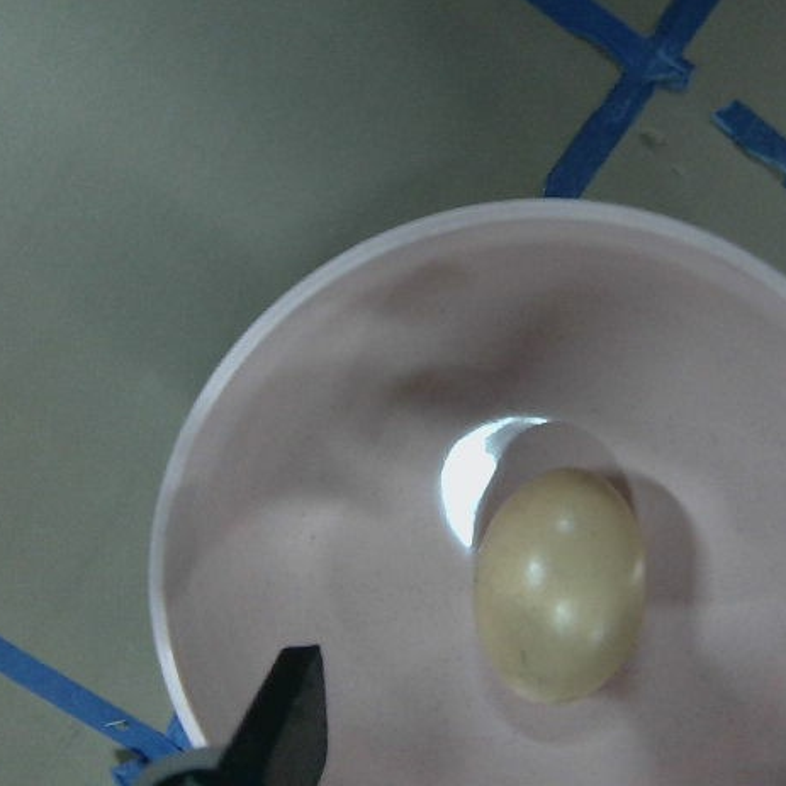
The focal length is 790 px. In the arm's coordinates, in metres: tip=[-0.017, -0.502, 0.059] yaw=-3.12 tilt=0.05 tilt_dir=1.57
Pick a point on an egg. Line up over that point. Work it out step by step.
Egg: pixel (557, 578)
Going straight down, the gripper lands at: (551, 617)
Gap right in the image ~ 0.002 m
Gap up in the image ~ 0.009 m
Image right, in the arm's axes = (cos(yaw), sin(yaw)) = (cos(-3.12), sin(-3.12)) = (-1.000, -0.022)
Image up, in the arm's axes = (-sin(yaw), cos(yaw)) = (0.022, -1.000)
Move = gap right * image right + gap up * image up = 0.002 * (-1.000, -0.022) + 0.009 * (0.022, -1.000) = (-0.002, -0.009) m
Target = tip + move = (-0.017, -0.502) + (-0.002, -0.009) = (-0.019, -0.511) m
Distance to move = sqrt((-0.002)**2 + (-0.009)**2) = 0.009 m
Already lined up (within 0.02 m)? 0.009 < 0.02, so yes
